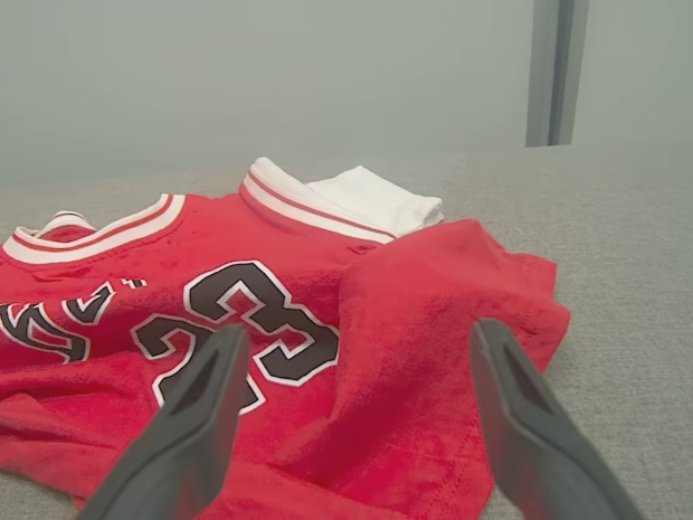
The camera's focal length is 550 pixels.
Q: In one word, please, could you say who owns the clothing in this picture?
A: Unknown
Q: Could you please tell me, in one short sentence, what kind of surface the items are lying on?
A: They are lying on a flat grey surface with a slightly speckled texture.
Q: Tell me the distance between the camera and the spot at [286, 494]. (in cm)
A: about 19cm
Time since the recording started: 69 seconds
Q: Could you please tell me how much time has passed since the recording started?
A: 69 seconds
Q: In this picture, how far from the camera is the jersey at pixel [173, 337] in cm?
A: about 26cm
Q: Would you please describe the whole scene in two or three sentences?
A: A crumpled red jersey with white-trimmed edges and dark lettering and numbering lies in view, with a plain red cloth over part of it and a folded white cloth behind. Two dark gripper fingers reach in from the bottom of the picture. A plain, pale grey-green panel fills the background.
